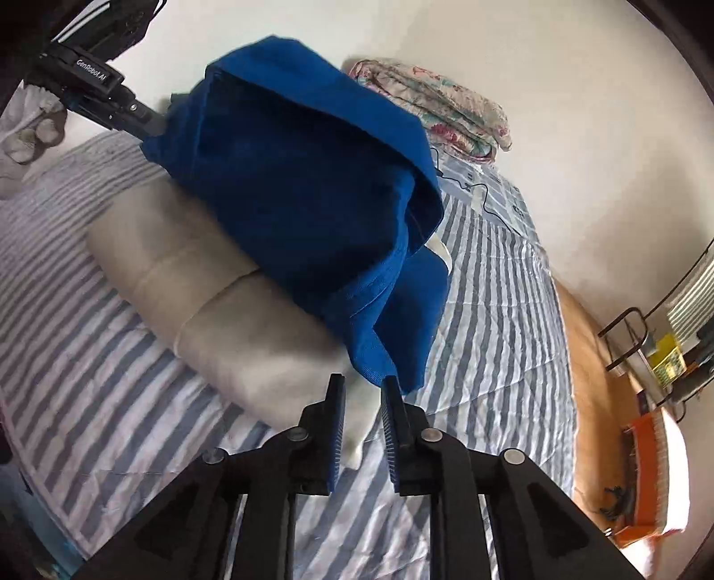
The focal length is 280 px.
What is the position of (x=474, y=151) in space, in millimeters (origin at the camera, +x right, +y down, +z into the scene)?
(486, -659, 957)

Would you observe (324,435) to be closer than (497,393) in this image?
Yes

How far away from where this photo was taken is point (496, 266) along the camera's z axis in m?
0.43

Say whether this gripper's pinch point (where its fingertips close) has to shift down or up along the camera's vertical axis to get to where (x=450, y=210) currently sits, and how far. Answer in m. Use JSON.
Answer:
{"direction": "up", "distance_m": 0.226}

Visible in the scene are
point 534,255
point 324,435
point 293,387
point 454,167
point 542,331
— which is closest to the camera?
point 324,435

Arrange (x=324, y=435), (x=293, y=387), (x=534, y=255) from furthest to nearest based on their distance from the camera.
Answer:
1. (x=534, y=255)
2. (x=293, y=387)
3. (x=324, y=435)

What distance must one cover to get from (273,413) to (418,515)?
0.13m

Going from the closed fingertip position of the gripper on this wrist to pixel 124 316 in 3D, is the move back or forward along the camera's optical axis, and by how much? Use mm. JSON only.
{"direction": "forward", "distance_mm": 29}

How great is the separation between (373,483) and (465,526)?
0.15m

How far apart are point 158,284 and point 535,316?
1.571 feet

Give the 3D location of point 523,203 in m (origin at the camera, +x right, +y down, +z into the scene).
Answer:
(0.716, -0.456, 0.988)

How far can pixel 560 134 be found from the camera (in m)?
0.99

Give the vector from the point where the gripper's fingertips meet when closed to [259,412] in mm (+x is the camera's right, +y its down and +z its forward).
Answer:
(-59, 25, 13)

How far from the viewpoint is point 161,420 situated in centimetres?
13.1

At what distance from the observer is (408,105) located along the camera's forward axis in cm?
91.1

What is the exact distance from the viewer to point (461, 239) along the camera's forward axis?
0.43m

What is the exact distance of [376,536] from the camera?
139 millimetres

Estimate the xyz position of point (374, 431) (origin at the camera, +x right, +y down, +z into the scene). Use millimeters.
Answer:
(11, 93, 191)

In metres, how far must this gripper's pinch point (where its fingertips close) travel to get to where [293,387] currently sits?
0.04

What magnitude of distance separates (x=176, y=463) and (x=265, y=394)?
0.08m

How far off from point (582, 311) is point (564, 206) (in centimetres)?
69.7

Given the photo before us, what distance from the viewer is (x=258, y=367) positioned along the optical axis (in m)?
0.14

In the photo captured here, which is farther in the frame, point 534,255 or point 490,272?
point 534,255

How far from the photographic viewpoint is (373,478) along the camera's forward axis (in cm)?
16.8

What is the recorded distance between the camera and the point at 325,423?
0.261ft

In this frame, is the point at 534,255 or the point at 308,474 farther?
the point at 534,255

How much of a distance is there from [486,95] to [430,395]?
163.9 cm
